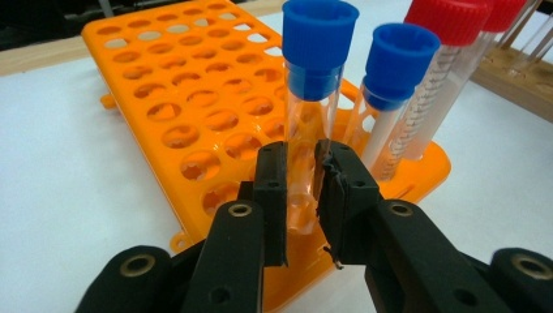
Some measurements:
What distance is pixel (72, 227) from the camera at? It's about 15.7 cm away.
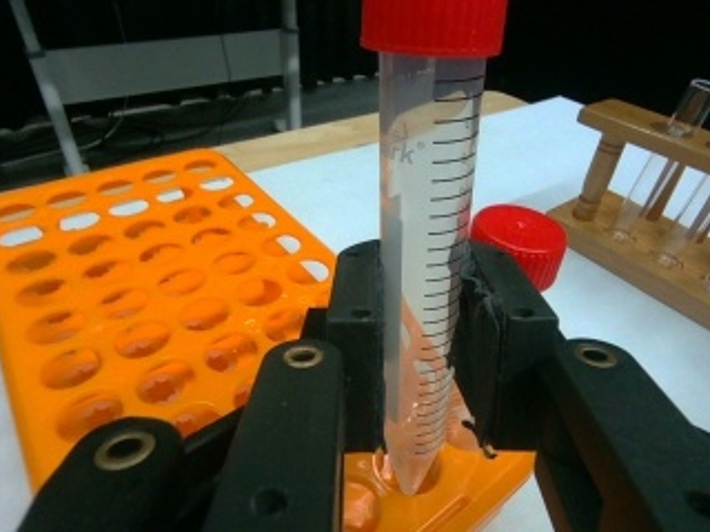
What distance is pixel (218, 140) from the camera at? It's about 182.1 cm away.
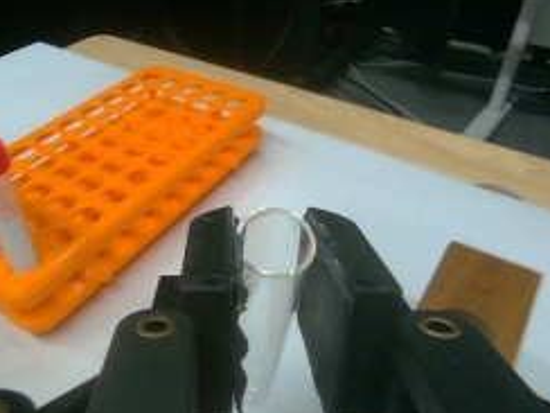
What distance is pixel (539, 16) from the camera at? It's about 148.4 cm away.
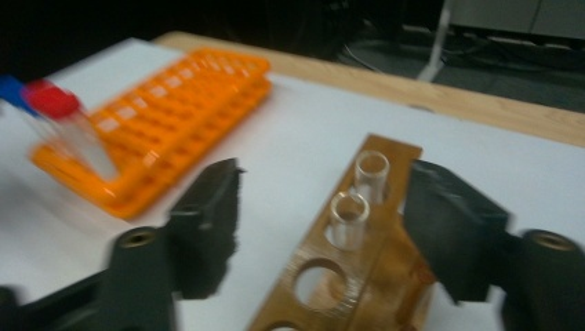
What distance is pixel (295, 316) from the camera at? It's about 11.9 cm away.
